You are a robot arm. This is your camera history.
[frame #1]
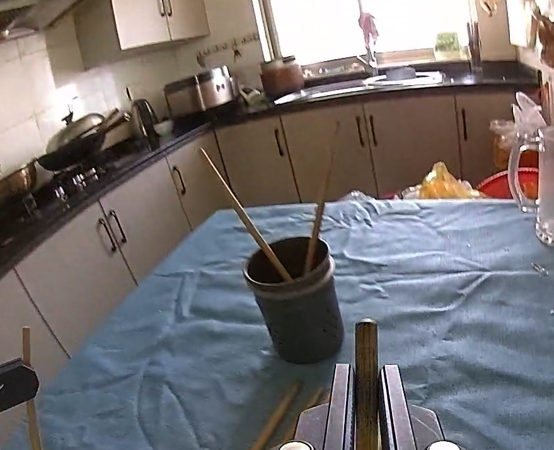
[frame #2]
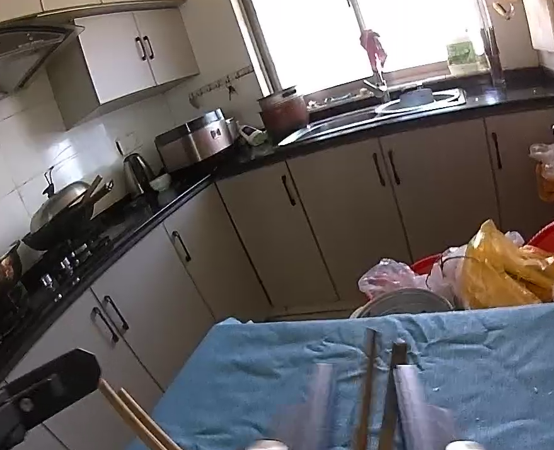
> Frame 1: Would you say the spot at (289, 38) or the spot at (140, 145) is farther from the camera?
spot at (289, 38)
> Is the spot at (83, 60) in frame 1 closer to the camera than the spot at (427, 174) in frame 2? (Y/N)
N
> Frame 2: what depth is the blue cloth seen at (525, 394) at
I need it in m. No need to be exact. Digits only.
0.3
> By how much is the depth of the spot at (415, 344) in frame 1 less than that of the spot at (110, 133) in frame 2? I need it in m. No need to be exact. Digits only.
1.5
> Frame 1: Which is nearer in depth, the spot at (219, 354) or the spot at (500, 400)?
spot at (500, 400)
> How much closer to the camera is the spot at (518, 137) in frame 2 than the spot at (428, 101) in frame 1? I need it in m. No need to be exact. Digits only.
0.3
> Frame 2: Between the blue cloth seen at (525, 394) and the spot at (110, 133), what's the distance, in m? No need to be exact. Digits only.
2.0
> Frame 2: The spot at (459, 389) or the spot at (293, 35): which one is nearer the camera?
spot at (459, 389)
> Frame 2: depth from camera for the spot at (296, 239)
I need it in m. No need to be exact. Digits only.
1.6
